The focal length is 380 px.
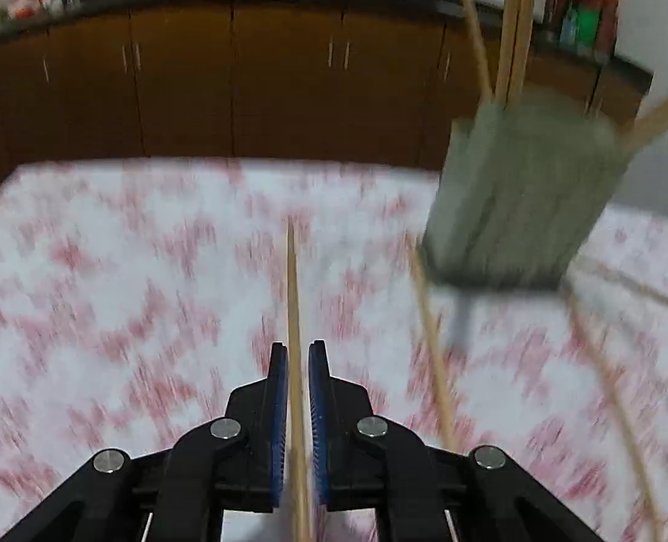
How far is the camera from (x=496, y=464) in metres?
0.07

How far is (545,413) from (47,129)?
1804 millimetres

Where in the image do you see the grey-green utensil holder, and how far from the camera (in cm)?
(520,192), 22.0 cm

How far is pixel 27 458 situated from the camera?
0.447ft

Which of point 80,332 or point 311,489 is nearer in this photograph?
point 311,489

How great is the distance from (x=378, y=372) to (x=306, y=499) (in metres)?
0.09

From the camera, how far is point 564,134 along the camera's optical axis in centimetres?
18.5

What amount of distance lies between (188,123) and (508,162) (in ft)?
4.50

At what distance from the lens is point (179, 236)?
28.1cm

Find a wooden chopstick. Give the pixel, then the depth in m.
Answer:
(293, 301), 0.251 m

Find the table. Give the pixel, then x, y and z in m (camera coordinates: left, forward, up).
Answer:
(66, 290), at (0.191, 0.224, -0.015)

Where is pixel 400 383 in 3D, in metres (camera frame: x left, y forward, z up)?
(-0.040, 0.216, -0.067)

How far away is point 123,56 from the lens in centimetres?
106.2

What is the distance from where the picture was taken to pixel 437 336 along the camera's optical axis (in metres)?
0.25

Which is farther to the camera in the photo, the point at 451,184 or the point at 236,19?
the point at 236,19

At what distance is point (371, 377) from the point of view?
21.7 centimetres

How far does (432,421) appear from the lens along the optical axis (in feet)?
0.66

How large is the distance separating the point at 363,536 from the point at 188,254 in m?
0.22

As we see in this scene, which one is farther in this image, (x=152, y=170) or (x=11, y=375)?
(x=152, y=170)

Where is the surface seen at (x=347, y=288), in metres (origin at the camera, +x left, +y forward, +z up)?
(-0.010, 0.267, -0.012)
